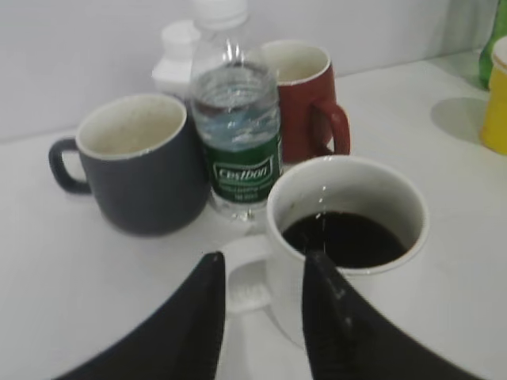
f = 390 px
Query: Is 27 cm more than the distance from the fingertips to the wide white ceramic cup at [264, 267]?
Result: yes
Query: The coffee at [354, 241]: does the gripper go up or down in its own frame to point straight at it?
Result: down
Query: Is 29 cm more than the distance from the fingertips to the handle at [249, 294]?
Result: yes
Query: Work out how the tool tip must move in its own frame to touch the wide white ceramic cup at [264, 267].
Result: right: 0.4 cm, down: 5.9 cm and forward: 9.3 cm
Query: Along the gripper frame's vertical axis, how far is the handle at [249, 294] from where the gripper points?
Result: down: 7.6 cm
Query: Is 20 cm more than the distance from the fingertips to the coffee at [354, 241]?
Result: yes
